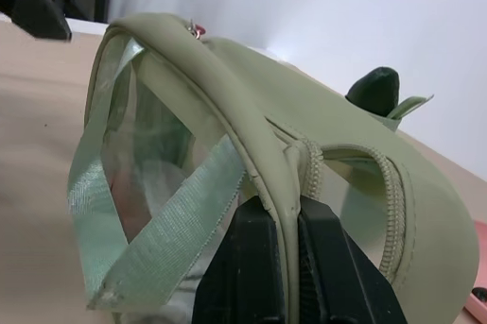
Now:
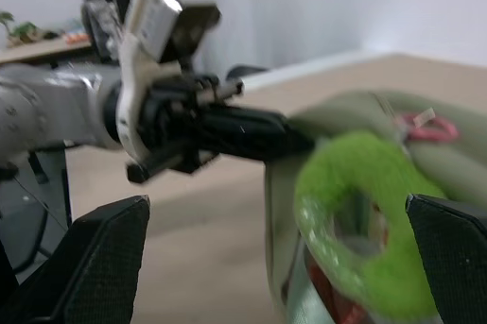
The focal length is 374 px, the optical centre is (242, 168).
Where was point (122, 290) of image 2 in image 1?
on the gripper
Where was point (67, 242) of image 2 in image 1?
on the gripper
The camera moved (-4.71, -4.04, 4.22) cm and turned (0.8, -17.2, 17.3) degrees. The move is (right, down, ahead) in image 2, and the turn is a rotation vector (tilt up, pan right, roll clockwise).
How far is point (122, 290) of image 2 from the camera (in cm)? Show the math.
Same point in image 1: it moves with the camera, so can't triangulate
Estimated depth ~ 8.0 cm
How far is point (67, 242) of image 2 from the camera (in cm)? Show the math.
Same point in image 1: it moves with the camera, so can't triangulate
Estimated depth ~ 7.1 cm
